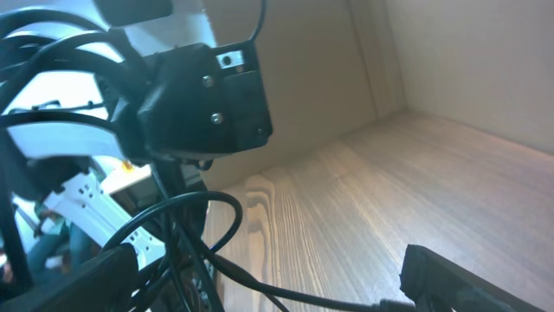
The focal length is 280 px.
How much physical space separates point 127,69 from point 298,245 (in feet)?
1.814

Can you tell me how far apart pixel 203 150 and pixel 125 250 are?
7.6 centimetres

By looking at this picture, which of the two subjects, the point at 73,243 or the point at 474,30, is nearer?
the point at 474,30

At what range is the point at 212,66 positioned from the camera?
16.2 centimetres

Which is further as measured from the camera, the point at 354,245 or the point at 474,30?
the point at 474,30

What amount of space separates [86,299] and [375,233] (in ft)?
1.865

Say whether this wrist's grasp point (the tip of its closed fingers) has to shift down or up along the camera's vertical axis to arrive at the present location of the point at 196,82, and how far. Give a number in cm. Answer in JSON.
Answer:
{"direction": "up", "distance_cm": 7.4}

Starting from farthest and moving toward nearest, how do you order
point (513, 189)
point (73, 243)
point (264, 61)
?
point (73, 243)
point (264, 61)
point (513, 189)

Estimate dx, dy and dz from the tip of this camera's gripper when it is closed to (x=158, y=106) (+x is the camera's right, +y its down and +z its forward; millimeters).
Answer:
(-51, -57, 31)

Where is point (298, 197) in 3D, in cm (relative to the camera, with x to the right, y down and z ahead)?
(6.8, 11.8, 79.4)

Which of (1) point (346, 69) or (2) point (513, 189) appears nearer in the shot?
(2) point (513, 189)

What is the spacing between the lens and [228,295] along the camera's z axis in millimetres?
581

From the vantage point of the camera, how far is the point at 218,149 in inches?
6.55

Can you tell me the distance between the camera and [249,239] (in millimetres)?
718

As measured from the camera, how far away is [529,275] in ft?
1.278

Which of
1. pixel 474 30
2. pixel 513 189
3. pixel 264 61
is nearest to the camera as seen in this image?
pixel 513 189

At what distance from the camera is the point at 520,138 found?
617 millimetres

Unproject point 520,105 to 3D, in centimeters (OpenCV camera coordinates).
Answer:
(51.9, -10.5, 58.4)

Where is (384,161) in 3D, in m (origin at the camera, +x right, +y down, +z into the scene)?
(0.305, 0.017, 0.772)

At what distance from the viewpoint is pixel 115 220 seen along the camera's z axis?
445mm

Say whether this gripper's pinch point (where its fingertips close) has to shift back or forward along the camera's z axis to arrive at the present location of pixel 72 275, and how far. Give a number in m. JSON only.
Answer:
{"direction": "back", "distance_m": 0.026}

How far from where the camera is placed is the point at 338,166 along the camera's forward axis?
0.850 metres

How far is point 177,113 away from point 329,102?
2.921 feet

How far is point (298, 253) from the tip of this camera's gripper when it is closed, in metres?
0.543

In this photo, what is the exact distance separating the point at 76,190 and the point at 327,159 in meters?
0.689

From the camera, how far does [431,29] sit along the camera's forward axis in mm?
735

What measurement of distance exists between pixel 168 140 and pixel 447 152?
0.745 metres
